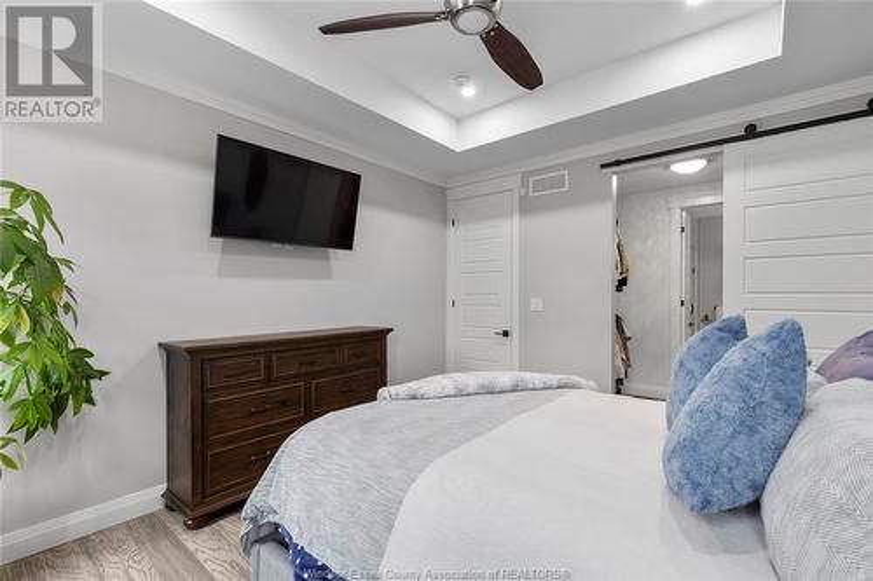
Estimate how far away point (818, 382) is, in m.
1.28
